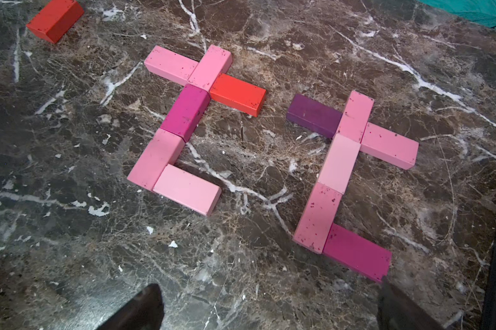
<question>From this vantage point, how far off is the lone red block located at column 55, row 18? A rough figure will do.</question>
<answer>0.27 m.</answer>
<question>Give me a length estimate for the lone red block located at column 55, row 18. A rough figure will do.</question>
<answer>I'd put the lone red block located at column 55, row 18 at 0.06 m.</answer>
